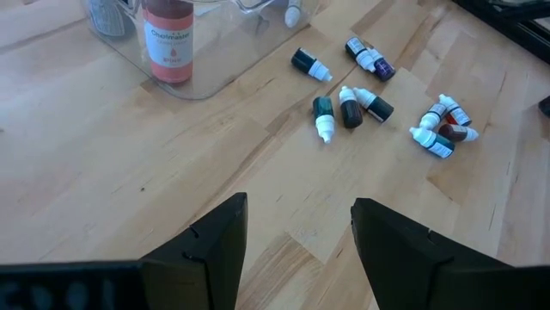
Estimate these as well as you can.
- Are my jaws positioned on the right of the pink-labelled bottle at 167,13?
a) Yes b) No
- a
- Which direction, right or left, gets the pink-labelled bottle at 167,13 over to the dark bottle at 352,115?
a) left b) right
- b
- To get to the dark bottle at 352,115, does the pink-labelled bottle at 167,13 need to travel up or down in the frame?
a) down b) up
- a
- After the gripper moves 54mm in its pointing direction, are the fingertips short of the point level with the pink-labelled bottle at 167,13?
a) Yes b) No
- a
